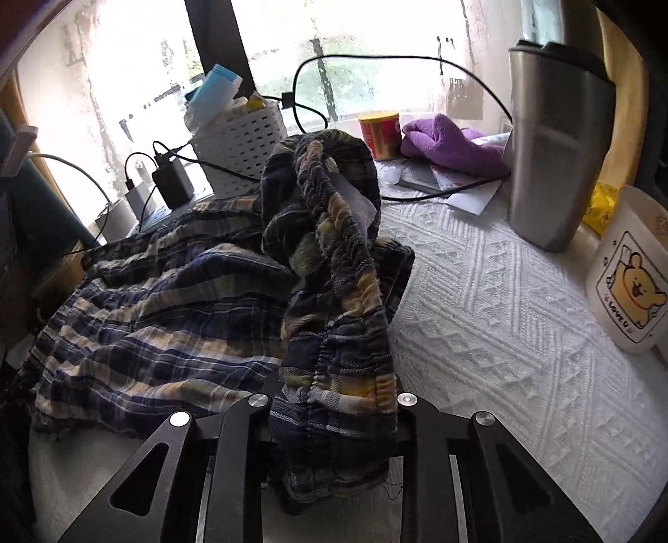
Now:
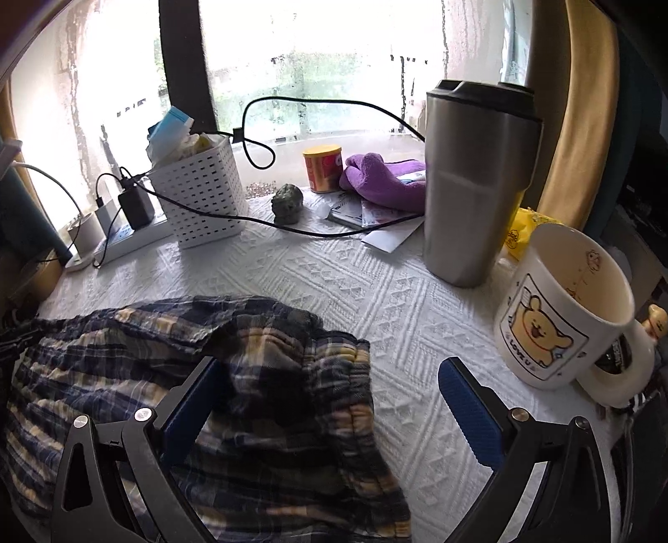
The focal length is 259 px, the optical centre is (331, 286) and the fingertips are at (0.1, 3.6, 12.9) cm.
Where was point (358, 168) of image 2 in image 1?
[424, 132]
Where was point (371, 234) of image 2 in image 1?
[453, 197]
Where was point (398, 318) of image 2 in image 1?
[502, 282]
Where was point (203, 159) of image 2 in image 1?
[257, 119]
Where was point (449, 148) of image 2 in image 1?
[539, 103]
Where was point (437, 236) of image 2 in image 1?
[528, 196]
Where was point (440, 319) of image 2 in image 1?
[540, 284]
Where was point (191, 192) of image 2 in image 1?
[243, 157]
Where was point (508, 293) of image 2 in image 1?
[602, 254]
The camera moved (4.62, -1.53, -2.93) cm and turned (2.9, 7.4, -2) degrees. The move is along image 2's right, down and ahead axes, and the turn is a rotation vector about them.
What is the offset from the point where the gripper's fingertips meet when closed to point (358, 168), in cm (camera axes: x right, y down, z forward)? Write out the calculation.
In image 1: (424, 132)
Lens distortion: too large to triangulate
Depth by eye ≈ 30.6 cm
Right of the camera ≈ 3.4 cm
Down from the camera ≈ -15.1 cm
From the fingertips = (right, down, depth) - fingertips = (3.4, -15.1, 30.6) - (0.1, 3.6, 12.9) = (3.3, -18.7, 17.7) cm
Between the fingers? no
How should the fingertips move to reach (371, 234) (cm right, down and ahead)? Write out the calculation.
In image 1: (453, 197)
Lens distortion: too large to triangulate
Depth by eye ≈ 25.6 cm
Right of the camera ≈ 4.1 cm
Down from the camera ≈ -5.2 cm
From the fingertips = (right, down, depth) - fingertips = (4.1, -5.2, 25.6) - (0.1, 3.6, 12.9) = (4.0, -8.8, 12.7) cm
Between the fingers? no
